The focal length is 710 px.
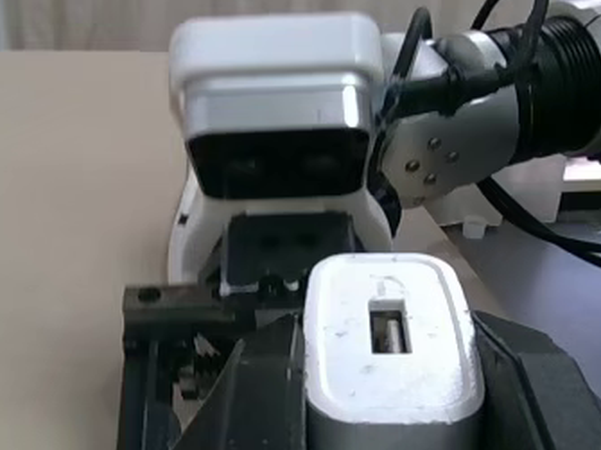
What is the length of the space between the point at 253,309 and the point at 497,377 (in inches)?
4.15

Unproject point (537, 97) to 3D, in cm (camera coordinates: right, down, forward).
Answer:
(9.1, -4.8, 27.3)

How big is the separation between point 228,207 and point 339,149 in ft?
0.12

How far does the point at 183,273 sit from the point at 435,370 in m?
0.14

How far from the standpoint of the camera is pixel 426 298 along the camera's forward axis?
102 mm

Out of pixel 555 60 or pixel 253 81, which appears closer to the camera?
pixel 253 81

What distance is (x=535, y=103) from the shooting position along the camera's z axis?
0.897ft

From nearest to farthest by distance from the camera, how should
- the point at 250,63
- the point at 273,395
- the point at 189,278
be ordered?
the point at 273,395 < the point at 250,63 < the point at 189,278

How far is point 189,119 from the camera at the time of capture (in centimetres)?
16.6

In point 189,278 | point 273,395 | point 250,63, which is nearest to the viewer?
point 273,395

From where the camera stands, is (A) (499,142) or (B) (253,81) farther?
(A) (499,142)

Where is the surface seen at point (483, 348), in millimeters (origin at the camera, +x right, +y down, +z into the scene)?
(24, 16, 90)

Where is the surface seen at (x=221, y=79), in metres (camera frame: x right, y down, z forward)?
(-0.018, -0.033, 0.165)

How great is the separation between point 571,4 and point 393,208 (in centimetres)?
11.8

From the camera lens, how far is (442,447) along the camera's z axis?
0.08m

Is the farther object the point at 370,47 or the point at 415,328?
the point at 370,47

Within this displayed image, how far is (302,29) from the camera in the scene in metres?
0.17

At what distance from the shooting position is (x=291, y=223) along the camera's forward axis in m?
0.19

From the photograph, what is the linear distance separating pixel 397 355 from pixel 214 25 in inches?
4.12

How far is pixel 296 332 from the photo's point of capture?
93 mm

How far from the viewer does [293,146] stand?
0.551 ft

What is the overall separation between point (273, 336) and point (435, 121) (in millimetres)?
180

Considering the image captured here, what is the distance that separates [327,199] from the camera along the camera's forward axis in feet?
0.61
